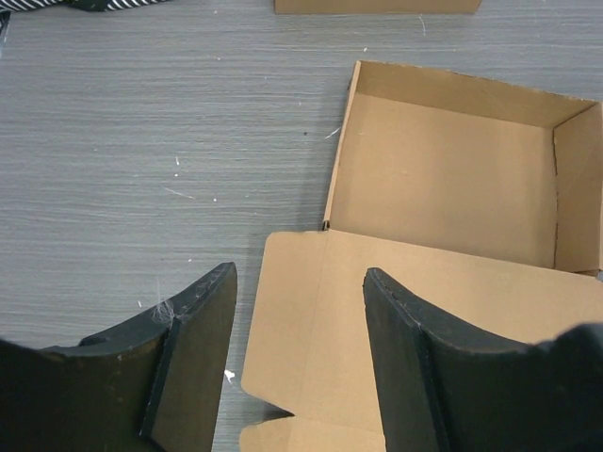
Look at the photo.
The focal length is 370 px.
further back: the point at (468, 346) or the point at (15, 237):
point at (15, 237)
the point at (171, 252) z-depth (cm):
40.5
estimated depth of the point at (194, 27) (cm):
47.4
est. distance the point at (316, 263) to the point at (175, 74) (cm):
30.3
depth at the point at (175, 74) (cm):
45.8
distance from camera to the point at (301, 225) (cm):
41.2
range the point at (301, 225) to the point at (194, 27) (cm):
29.8
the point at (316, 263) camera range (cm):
34.8
